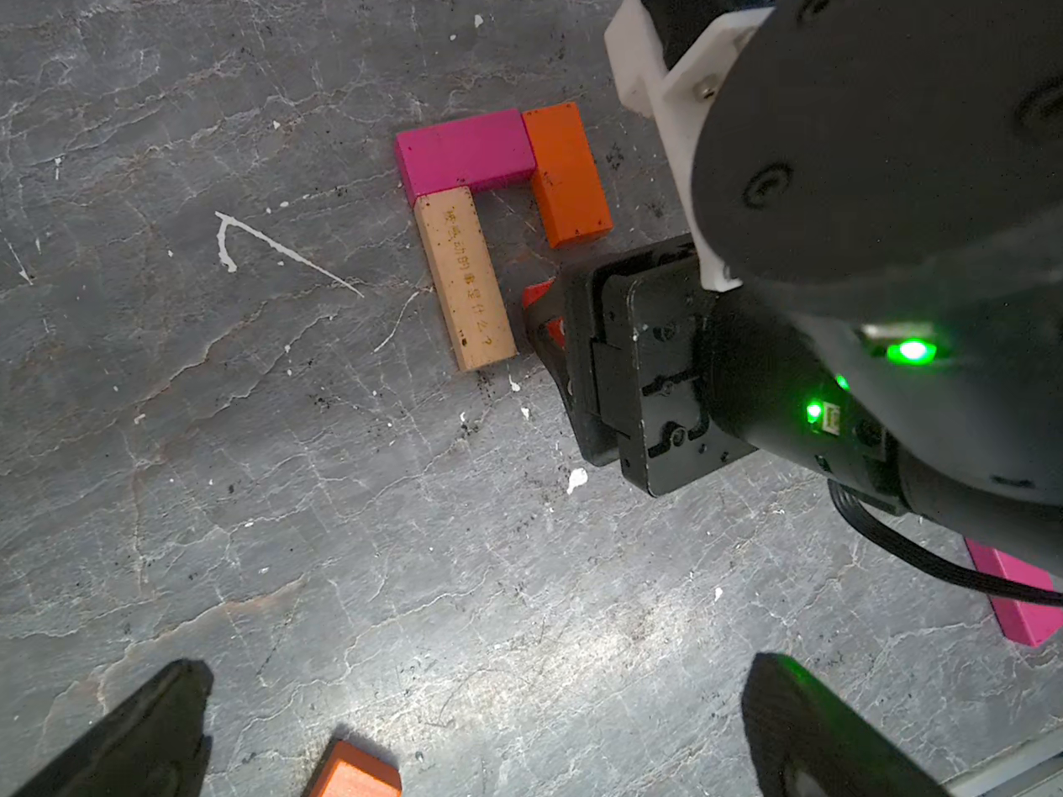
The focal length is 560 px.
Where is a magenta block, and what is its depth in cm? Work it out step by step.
Position in the image: (473, 153)
Edge pixels: (399, 169), (529, 142)
Apparent span = √((529 - 399)² + (169 - 142)²) = 133 px
True span ≈ 6.2 cm
Depth = focal length · true span / apparent span = 560 · 6.2 / 133 = 26.1 cm
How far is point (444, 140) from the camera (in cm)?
25.4
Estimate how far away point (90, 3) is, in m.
0.240
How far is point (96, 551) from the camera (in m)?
0.220
